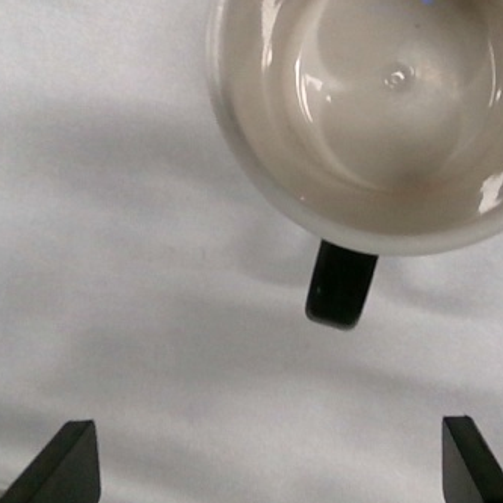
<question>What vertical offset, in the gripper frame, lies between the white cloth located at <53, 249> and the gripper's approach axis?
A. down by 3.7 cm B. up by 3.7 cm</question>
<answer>B</answer>
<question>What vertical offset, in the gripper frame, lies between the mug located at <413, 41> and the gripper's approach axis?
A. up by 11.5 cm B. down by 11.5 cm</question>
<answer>A</answer>
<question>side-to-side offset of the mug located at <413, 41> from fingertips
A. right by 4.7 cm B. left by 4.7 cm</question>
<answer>A</answer>
